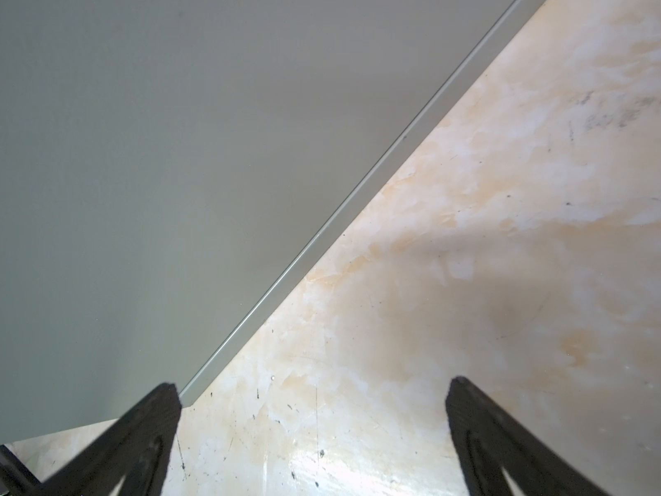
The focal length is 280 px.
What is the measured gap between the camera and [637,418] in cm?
12.1

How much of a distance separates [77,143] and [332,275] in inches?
5.89

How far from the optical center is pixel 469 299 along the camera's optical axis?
0.155 metres

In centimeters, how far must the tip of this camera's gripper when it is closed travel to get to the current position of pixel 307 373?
10.0

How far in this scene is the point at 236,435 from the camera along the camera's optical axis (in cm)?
20.6

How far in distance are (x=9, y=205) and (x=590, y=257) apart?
0.226 metres

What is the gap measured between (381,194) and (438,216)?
0.040m

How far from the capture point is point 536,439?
0.071 meters

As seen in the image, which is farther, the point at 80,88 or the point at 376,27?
the point at 376,27

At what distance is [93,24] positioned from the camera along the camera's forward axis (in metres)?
0.065

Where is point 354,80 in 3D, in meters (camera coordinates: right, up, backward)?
(0.011, 0.073, -0.127)

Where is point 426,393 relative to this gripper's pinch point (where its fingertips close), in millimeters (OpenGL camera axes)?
(58, -26, -60)

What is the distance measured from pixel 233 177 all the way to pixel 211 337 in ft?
0.395

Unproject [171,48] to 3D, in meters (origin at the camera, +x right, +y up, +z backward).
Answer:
(-0.048, 0.056, -0.078)

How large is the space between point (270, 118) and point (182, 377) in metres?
0.186

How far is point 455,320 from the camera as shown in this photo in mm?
156

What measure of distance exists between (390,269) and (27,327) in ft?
0.581

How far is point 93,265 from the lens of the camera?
4.22 inches

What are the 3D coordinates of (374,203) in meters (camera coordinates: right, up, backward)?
(0.029, 0.029, -0.194)

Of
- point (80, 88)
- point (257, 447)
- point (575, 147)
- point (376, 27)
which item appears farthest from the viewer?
point (257, 447)

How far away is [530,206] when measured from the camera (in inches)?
5.96

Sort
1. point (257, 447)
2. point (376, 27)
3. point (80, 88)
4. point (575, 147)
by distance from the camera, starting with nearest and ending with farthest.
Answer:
point (80, 88) < point (376, 27) < point (575, 147) < point (257, 447)

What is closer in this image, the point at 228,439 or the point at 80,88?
the point at 80,88

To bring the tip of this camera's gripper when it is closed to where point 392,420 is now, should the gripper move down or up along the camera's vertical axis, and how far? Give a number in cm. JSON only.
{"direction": "down", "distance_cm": 4.3}

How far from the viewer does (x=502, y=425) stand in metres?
0.075

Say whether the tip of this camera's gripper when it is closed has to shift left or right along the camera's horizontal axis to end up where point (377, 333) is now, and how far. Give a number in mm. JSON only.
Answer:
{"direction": "right", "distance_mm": 36}
